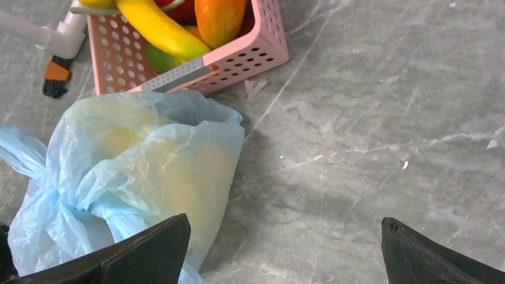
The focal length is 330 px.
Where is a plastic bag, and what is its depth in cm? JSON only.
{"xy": [142, 167], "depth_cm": 28.4}
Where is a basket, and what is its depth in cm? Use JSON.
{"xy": [263, 46], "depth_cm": 31.1}
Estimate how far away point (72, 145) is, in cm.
27.9
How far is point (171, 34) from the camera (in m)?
0.32
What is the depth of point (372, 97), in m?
0.33
